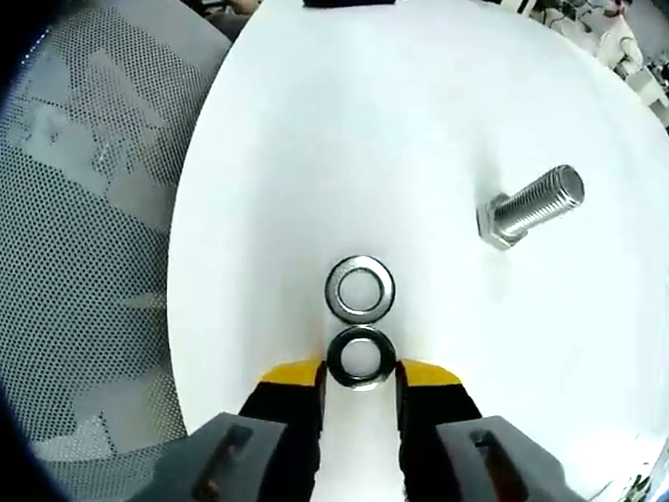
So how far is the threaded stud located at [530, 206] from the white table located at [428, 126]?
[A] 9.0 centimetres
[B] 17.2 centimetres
A

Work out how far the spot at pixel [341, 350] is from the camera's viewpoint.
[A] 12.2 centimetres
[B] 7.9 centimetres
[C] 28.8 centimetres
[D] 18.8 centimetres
A

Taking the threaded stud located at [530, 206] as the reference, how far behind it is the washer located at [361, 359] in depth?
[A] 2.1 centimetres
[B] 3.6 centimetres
B

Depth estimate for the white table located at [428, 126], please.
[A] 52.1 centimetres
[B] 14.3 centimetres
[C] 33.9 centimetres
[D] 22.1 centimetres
B

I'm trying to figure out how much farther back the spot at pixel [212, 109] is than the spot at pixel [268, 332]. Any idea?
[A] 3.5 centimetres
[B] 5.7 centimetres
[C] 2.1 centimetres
A

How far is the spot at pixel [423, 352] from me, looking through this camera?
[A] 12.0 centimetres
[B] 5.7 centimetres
A

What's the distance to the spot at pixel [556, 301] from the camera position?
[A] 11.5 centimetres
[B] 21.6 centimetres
A

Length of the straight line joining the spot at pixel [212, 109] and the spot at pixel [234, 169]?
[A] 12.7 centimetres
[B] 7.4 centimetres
B

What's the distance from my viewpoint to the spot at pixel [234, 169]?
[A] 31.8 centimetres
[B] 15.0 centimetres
B

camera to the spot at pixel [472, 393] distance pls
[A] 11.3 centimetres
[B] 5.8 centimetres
A

